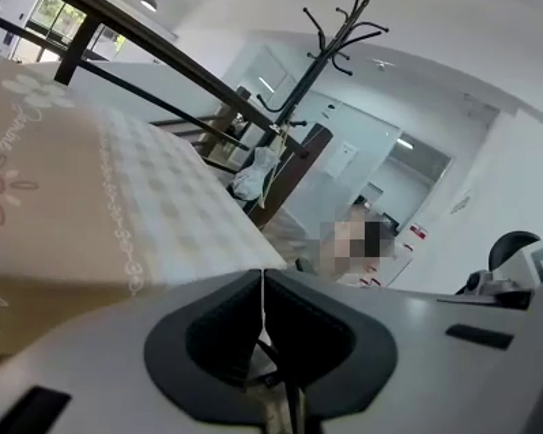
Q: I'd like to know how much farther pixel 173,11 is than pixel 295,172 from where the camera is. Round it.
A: By about 1.4 meters.
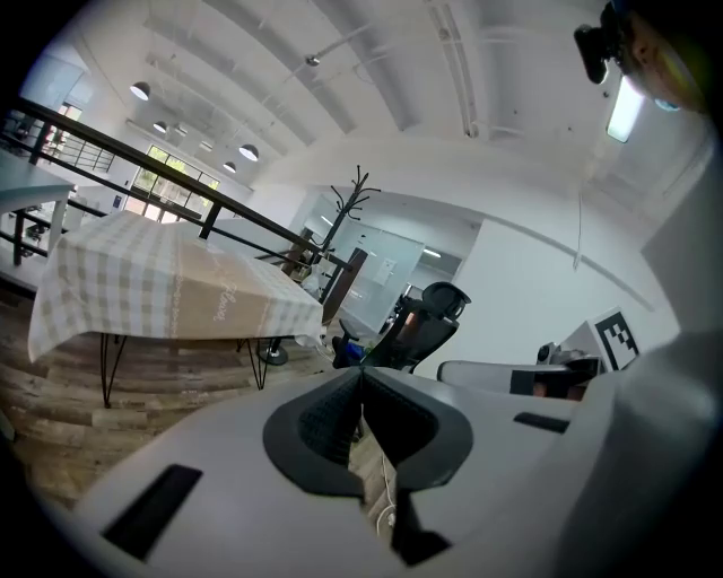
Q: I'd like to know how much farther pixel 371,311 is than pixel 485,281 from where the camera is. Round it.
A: By about 2.7 meters.
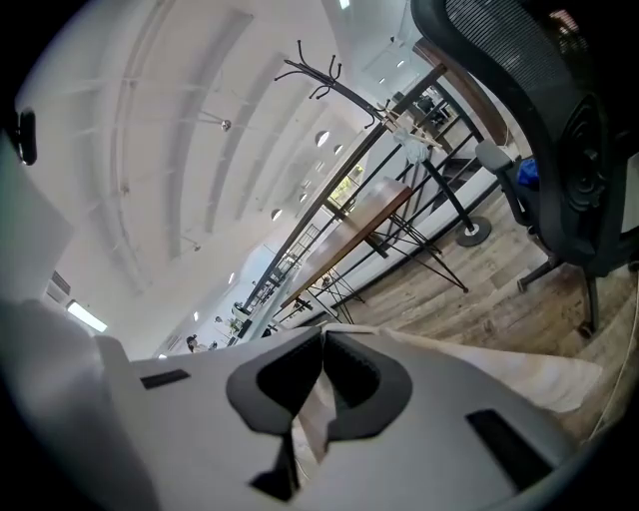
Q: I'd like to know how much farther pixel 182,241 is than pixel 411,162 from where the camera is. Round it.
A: By about 2.4 meters.
